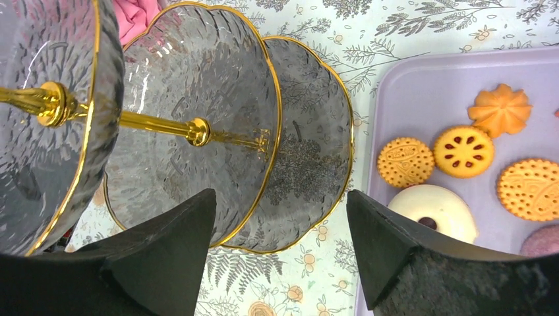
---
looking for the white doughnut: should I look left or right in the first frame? right
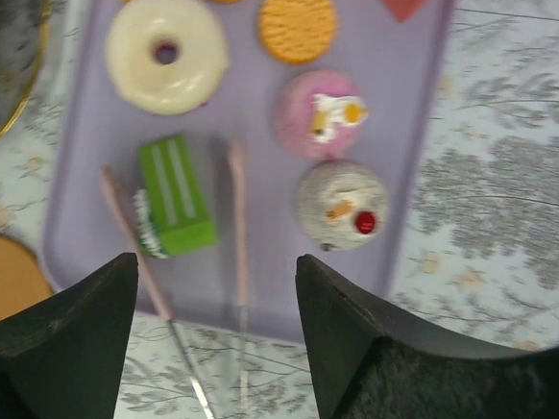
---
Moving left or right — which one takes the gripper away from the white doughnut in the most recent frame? right
